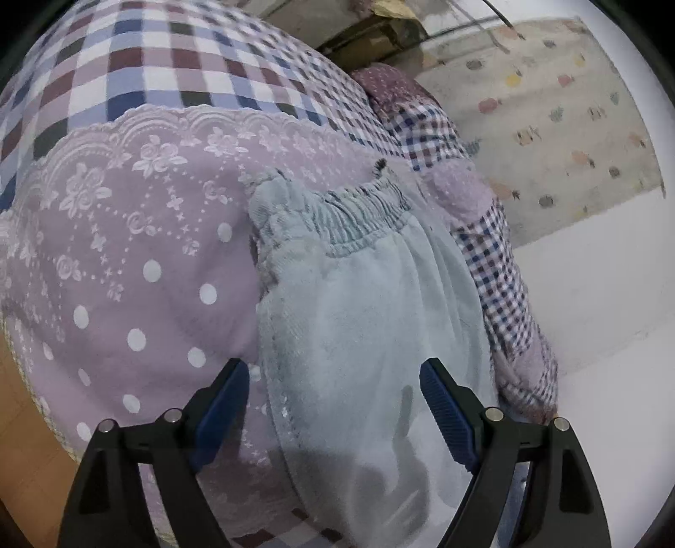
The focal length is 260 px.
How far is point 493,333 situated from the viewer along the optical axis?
2.908 ft

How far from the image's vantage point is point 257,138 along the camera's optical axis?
5.61 inches

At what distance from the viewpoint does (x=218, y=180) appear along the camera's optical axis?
0.116 meters

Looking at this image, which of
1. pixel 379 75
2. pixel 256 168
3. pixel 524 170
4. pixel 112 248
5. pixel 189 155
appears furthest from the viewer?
pixel 524 170

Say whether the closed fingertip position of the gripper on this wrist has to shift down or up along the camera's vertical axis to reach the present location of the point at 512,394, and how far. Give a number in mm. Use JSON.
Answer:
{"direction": "down", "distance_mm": 469}

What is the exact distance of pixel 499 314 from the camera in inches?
33.64

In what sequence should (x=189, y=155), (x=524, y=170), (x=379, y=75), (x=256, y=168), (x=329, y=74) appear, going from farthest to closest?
(x=524, y=170), (x=379, y=75), (x=329, y=74), (x=256, y=168), (x=189, y=155)

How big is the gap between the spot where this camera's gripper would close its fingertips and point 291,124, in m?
0.184

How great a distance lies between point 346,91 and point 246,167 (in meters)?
0.538

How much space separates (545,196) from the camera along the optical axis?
3.105ft

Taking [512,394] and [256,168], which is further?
[512,394]

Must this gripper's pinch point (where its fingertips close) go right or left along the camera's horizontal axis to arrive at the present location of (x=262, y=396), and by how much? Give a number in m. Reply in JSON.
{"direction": "left", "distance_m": 0.034}

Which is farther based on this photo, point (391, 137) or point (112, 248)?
point (391, 137)

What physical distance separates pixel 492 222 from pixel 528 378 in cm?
74.5

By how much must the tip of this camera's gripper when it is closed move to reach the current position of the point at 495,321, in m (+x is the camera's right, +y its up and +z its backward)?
(0.633, -0.078, -0.735)

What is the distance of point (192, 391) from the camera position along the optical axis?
0.306 feet

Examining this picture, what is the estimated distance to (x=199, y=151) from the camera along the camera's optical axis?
109mm

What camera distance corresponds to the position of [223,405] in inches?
3.21

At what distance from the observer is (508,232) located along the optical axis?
0.929m

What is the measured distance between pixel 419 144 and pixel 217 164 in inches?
31.13

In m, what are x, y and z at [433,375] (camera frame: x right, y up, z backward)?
(0.043, -0.035, -0.102)

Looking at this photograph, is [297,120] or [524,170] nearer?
[297,120]

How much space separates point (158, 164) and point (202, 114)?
0.163 ft

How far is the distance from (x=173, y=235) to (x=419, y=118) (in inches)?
32.93

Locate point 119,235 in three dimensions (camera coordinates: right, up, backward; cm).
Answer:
(-8.7, 2.3, -7.8)

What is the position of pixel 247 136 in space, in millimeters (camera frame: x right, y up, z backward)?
(-53, 99, -136)

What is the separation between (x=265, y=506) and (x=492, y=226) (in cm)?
96.0
